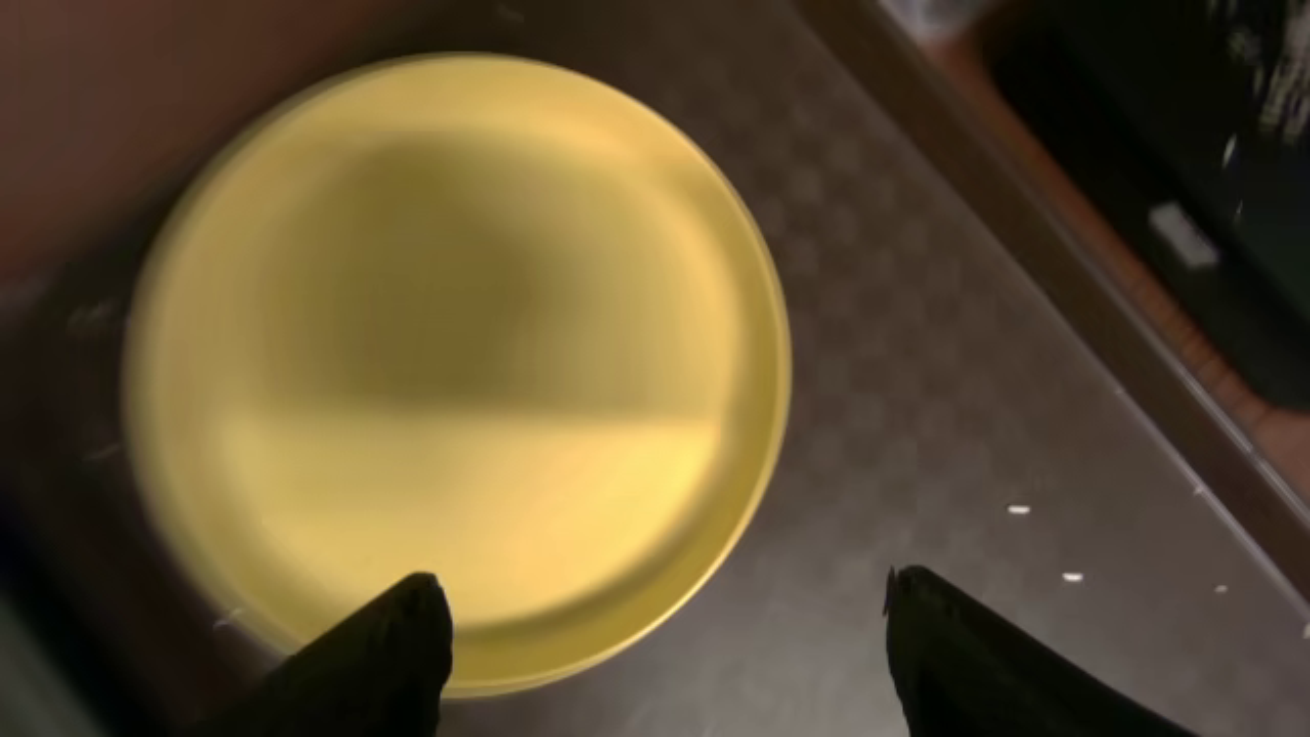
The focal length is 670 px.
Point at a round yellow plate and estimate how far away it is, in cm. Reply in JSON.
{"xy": [457, 387], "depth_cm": 20.9}
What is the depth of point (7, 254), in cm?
20.7
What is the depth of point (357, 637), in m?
0.079
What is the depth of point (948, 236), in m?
0.226
